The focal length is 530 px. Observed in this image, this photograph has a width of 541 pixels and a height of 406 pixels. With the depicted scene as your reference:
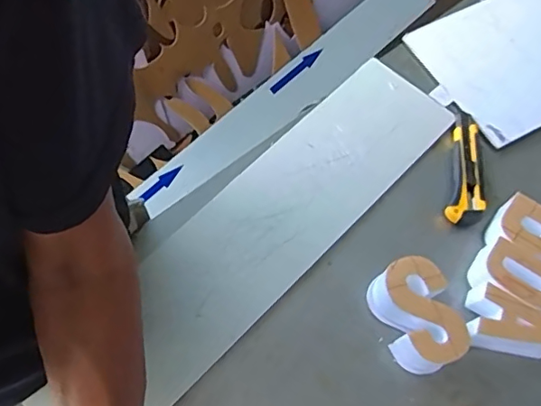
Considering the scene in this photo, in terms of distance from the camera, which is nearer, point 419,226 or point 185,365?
point 185,365

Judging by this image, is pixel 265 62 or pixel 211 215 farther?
pixel 265 62

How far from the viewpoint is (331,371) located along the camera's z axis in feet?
1.840

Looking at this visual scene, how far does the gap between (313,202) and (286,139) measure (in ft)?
0.301

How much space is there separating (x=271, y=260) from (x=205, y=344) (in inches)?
4.80

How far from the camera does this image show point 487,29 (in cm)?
79.7

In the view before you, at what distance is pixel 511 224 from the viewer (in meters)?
0.621

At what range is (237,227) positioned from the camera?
618 millimetres

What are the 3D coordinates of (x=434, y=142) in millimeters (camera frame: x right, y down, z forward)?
(206, -75, 707)

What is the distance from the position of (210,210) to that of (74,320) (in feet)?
1.051

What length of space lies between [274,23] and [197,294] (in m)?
1.199

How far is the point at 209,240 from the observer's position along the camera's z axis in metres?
0.612

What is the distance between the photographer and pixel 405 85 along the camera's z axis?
73.9cm

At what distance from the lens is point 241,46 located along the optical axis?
1551 mm

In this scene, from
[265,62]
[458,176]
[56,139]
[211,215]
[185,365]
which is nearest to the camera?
[56,139]

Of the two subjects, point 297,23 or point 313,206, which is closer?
point 313,206

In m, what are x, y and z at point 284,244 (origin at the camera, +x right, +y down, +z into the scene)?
(0.016, 0.048, 0.611)

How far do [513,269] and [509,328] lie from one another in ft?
0.218

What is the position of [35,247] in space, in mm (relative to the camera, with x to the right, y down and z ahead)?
(-143, 27, 305)

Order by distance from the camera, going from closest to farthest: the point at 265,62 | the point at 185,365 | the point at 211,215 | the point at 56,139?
the point at 56,139, the point at 185,365, the point at 211,215, the point at 265,62

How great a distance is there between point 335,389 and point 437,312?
13.1cm

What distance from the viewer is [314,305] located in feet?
1.940

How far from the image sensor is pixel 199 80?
1.484 m
